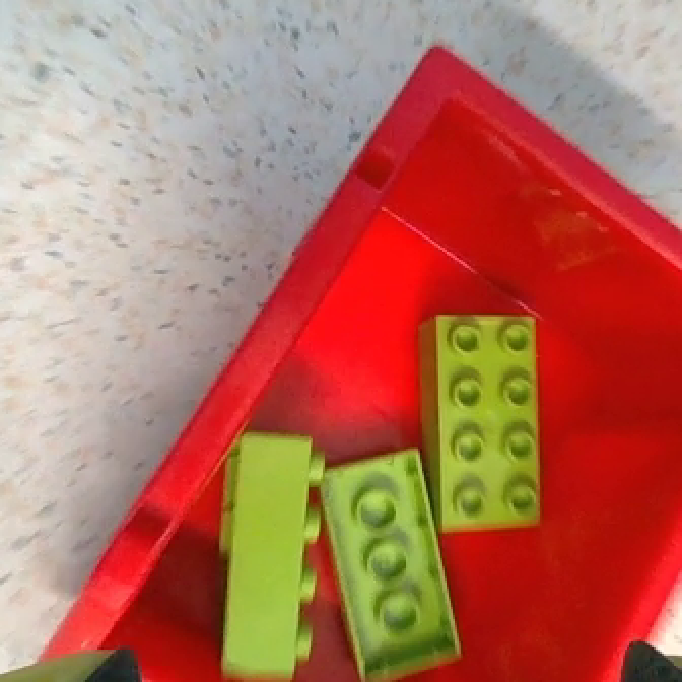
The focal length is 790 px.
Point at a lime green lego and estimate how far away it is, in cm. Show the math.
Pixel: (376, 498)
Opposite edges: (366, 461), (411, 673)
Size in the image = √((411 - 366)² + (673 - 461)²) = 217 px
Actual size ≈ 6.5 cm
Distance = focal length · actual size / size in the image = 790 · 6.5 / 217 = 23.7 cm
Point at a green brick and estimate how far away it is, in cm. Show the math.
Pixel: (273, 471)
Opposite edges: (257, 678), (277, 435)
Size in the image = √((277 - 257)² + (678 - 435)²) = 244 px
Actual size ≈ 6.4 cm
Distance = focal length · actual size / size in the image = 790 · 6.4 / 244 = 20.7 cm
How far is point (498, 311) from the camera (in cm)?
25.9
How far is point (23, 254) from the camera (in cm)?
22.8
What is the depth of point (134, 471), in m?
0.234
